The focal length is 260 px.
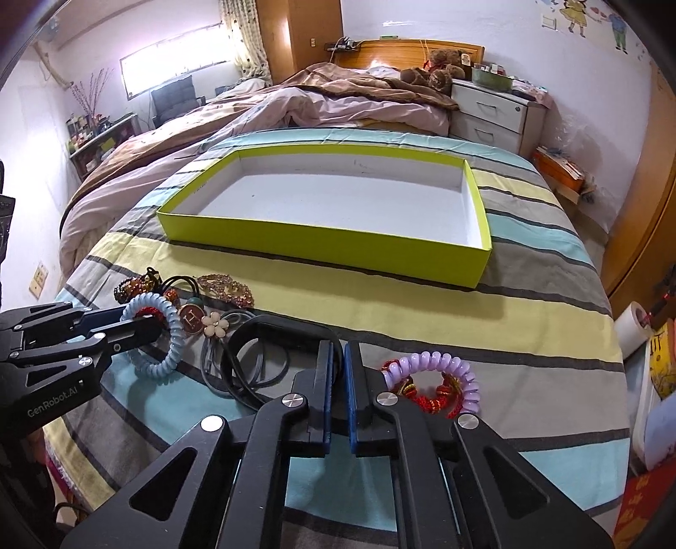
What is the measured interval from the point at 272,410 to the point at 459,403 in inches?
3.42

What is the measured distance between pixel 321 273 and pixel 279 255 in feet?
0.126

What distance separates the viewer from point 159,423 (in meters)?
0.108

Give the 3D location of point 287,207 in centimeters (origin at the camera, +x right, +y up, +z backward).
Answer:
(-4.5, 7.0, -23.0)

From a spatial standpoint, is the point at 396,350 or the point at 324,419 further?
the point at 396,350

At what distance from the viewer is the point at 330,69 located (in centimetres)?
156.0

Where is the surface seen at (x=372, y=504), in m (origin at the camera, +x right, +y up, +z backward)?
(0.016, -0.096, -0.082)

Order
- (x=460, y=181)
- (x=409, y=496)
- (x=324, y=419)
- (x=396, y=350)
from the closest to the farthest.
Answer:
(x=409, y=496) → (x=324, y=419) → (x=396, y=350) → (x=460, y=181)

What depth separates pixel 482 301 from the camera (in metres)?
0.149

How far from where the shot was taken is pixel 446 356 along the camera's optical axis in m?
0.110

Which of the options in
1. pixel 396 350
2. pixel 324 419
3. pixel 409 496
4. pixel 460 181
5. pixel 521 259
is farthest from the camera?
pixel 460 181

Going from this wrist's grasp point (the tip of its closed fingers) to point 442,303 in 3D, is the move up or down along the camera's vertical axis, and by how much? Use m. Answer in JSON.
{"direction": "up", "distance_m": 0.024}

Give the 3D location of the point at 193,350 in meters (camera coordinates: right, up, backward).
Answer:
(-0.089, -0.042, -0.141)

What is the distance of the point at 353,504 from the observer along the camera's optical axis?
0.270ft

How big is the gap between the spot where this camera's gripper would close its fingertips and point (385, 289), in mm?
56

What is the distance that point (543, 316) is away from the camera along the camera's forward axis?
134mm

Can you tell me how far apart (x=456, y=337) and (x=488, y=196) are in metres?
0.179

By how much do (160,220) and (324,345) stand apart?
20.5 cm

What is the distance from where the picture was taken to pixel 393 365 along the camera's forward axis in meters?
0.110

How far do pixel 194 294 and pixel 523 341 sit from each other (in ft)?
0.744

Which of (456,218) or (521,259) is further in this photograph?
(456,218)

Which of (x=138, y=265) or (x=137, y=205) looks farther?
(x=137, y=205)

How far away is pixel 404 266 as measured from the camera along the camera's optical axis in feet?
0.523

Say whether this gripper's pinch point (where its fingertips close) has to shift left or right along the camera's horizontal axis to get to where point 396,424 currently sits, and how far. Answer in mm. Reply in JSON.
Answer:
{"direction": "right", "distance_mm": 17}

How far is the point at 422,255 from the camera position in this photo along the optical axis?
0.485ft

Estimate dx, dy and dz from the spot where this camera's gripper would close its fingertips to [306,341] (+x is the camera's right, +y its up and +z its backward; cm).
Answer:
(-1.6, 0.6, -0.3)

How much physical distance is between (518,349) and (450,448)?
9.8 centimetres
